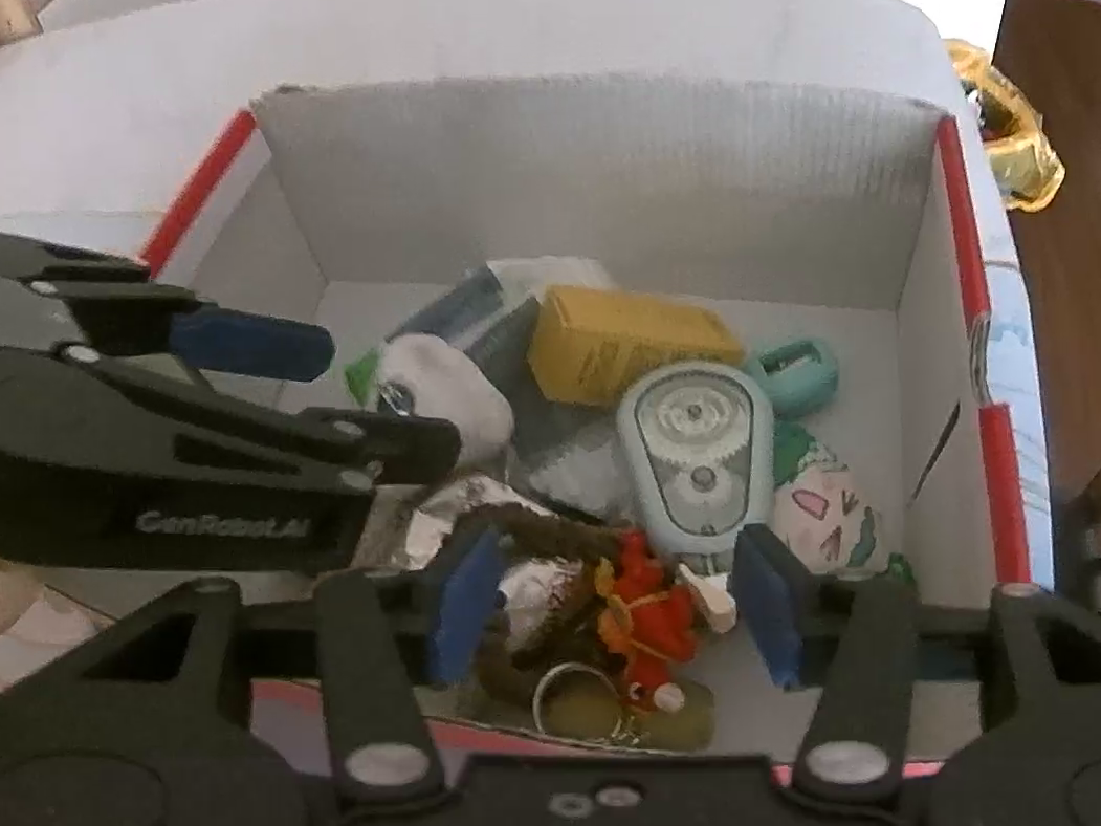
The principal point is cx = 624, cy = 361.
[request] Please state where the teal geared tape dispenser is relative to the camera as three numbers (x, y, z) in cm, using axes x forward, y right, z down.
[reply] (23.5, 2.3, 3.0)
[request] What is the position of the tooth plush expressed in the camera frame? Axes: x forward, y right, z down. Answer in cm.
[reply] (24.0, -5.7, 1.2)
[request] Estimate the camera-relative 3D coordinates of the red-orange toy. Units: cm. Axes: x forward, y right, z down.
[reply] (20.7, 0.8, 6.8)
